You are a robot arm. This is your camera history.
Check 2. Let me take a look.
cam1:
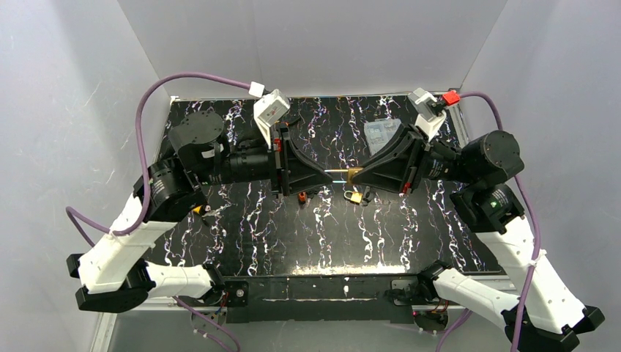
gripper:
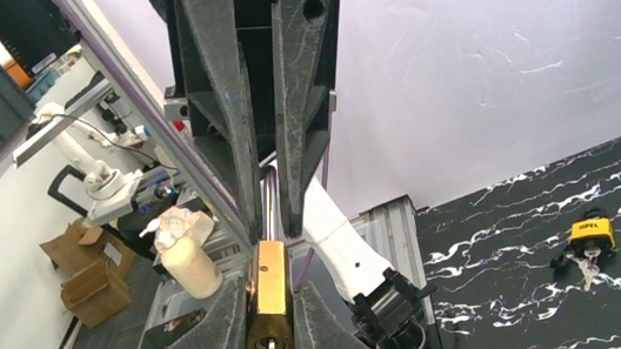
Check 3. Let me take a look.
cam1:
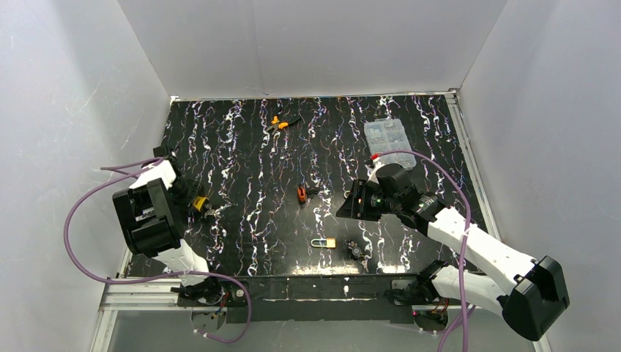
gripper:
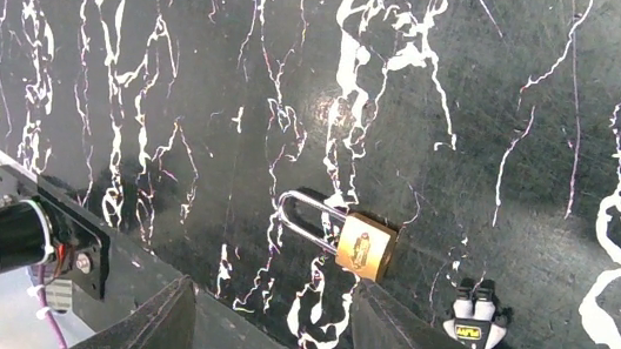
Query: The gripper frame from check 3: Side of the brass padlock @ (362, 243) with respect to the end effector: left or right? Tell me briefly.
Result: From what I can see, right.
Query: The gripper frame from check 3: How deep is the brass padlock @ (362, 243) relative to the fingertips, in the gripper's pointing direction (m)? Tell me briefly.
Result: Roughly 0.078 m ahead of the tips.
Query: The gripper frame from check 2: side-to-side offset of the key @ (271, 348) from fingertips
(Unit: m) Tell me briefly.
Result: It comes to 0.006 m to the right.
